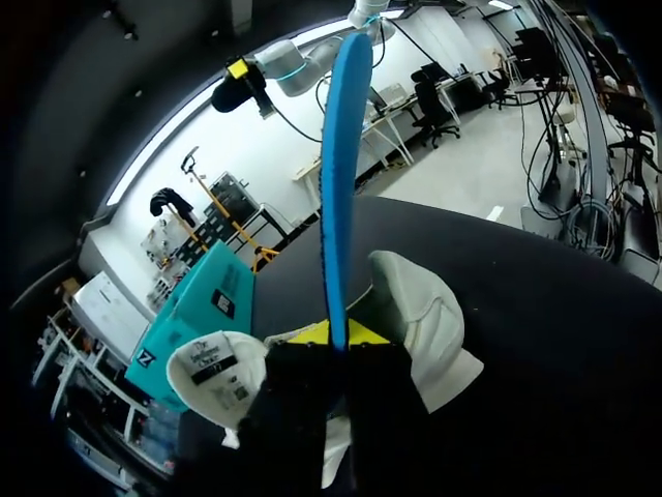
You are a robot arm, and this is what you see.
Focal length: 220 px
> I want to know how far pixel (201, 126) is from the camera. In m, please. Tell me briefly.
Estimated at 2.284 m.
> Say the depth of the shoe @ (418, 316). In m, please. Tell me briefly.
0.108 m.
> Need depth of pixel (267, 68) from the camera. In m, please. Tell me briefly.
Depth: 0.413 m.
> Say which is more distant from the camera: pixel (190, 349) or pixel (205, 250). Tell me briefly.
Farther: pixel (205, 250)
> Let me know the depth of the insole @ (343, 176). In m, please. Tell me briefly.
Approximately 0.081 m.
